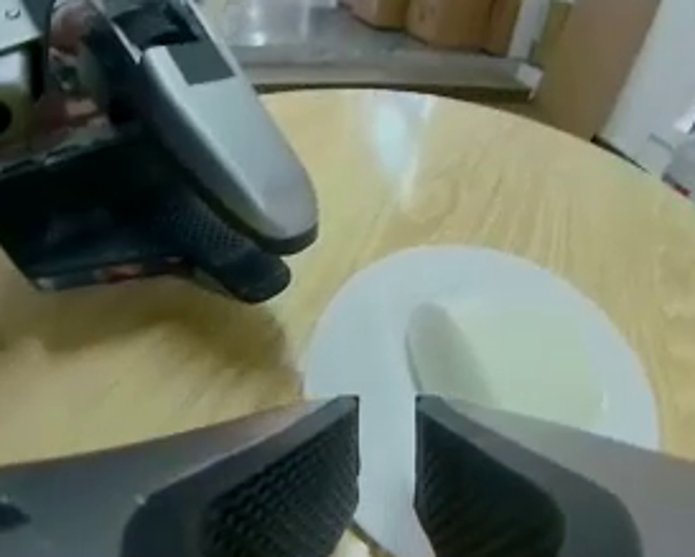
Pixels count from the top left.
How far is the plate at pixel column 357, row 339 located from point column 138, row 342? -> 0.09 meters
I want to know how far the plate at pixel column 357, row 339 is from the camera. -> 0.16 meters
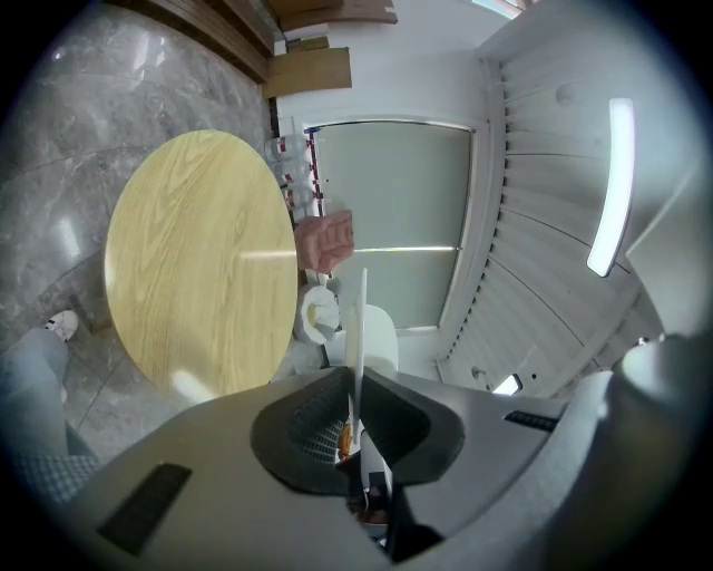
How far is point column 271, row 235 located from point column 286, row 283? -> 0.17 meters
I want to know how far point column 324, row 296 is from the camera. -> 2.44 meters
